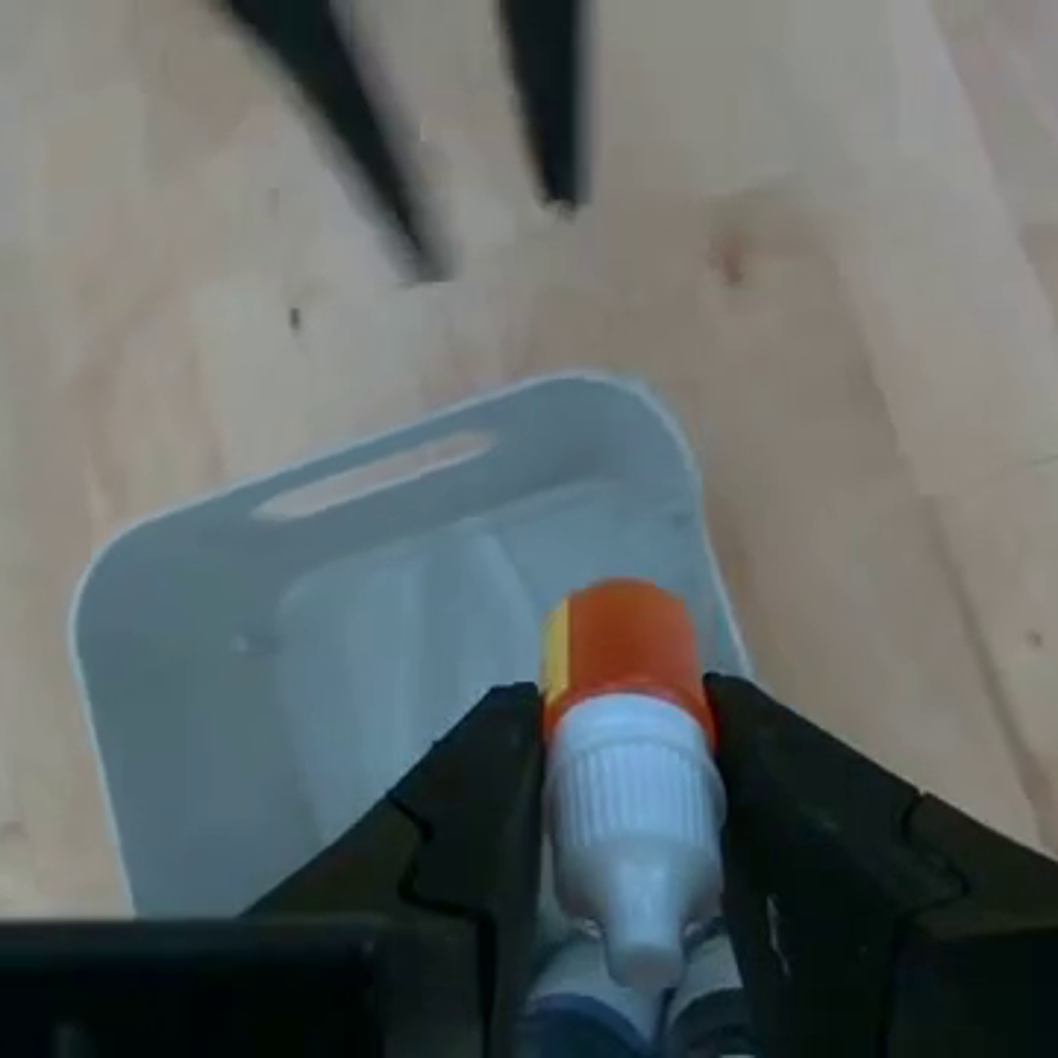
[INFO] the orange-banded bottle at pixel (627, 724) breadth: 1.5 centimeters
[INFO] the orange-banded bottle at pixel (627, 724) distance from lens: 8.4 centimeters
